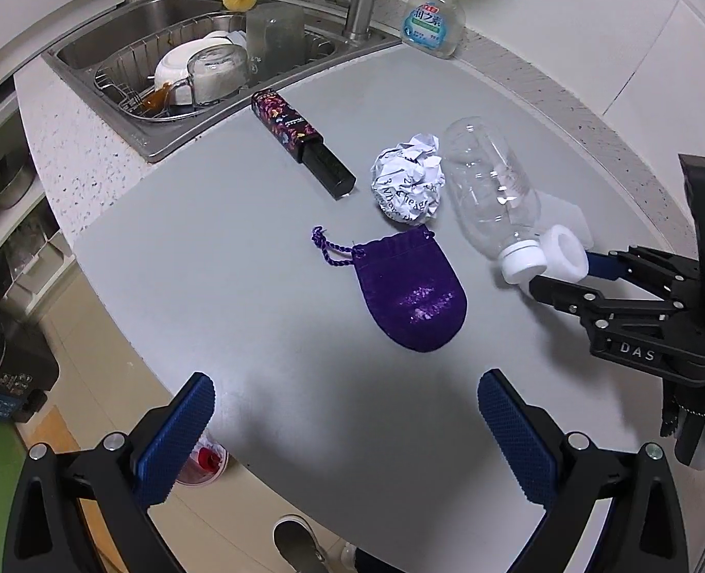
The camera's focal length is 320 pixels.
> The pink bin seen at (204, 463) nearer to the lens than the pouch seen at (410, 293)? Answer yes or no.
No.
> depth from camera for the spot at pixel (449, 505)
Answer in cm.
14.6 cm.
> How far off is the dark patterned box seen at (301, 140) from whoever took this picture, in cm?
20.8 cm.
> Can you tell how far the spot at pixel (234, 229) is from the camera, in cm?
19.3 cm.
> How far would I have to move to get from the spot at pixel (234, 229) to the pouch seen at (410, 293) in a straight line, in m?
0.119 m.
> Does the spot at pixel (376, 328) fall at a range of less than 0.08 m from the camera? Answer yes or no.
No.
